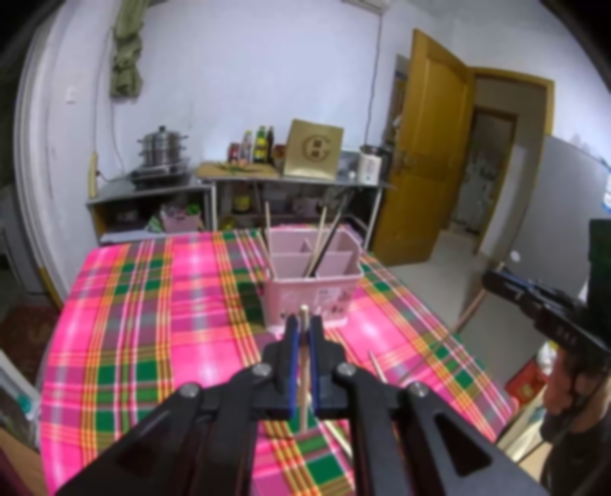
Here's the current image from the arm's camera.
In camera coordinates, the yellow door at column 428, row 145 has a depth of 139 centimeters.
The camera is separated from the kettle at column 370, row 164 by 127 centimeters.
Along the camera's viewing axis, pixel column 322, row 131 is 108 centimeters out.
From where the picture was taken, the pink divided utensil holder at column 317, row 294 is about 35 centimeters away.
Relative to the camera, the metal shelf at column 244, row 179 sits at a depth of 110 centimeters.
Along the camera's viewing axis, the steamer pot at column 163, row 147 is 98 centimeters out.
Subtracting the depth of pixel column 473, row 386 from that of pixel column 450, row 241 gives 247 centimeters.
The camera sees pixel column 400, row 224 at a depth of 169 centimeters.
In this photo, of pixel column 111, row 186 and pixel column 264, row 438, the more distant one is pixel column 111, row 186.
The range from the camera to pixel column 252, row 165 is 130 centimeters.
